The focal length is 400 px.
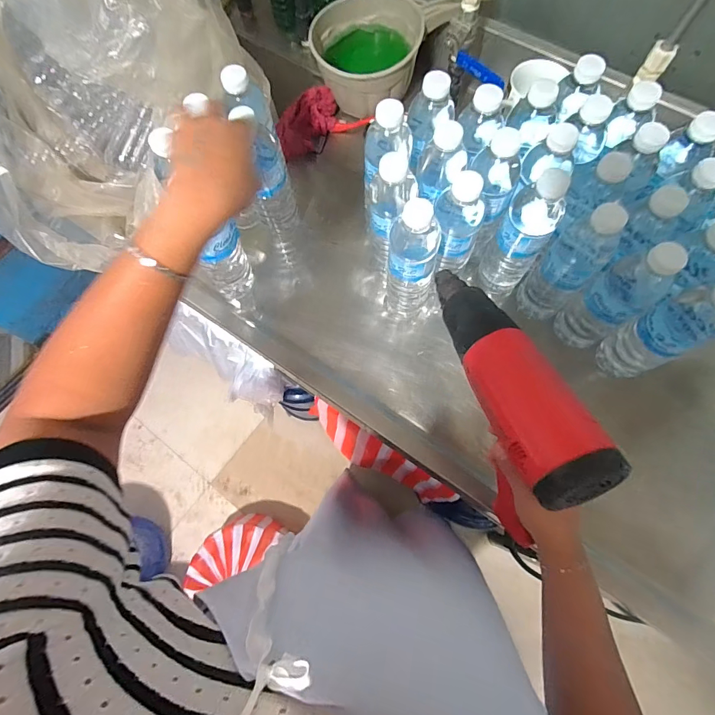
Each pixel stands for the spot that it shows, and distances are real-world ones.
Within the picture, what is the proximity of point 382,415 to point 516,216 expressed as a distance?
30.6 cm

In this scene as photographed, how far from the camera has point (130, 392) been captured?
333mm

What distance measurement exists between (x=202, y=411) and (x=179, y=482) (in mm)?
246

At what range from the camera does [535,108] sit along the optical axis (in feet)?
1.555

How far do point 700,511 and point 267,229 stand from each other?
0.717 meters

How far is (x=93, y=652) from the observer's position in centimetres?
19.0

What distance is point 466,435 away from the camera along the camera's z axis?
55.7cm

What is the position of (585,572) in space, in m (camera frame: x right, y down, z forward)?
(0.208, 0.196, 0.368)

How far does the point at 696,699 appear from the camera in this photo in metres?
1.207

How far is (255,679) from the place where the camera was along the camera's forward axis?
8.21 inches

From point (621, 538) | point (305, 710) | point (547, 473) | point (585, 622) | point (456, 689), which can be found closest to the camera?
point (305, 710)

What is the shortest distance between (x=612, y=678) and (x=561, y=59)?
2.457 ft

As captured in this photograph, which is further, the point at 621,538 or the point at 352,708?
the point at 621,538

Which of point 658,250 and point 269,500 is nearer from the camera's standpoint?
point 658,250

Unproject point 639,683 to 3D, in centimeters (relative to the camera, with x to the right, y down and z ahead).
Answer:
(83.7, 96.9, 120.2)

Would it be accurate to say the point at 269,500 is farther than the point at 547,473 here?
Yes

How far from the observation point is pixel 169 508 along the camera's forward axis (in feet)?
4.422

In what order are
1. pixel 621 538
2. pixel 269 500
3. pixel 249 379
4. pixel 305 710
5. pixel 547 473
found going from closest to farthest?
pixel 305 710
pixel 547 473
pixel 621 538
pixel 249 379
pixel 269 500

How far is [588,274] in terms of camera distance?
18.03 inches

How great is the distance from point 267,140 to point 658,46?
1.547 feet

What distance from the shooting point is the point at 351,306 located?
612mm

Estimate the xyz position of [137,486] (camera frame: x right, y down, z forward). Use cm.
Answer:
(-72.5, 42.5, 132.2)

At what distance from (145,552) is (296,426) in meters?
0.576
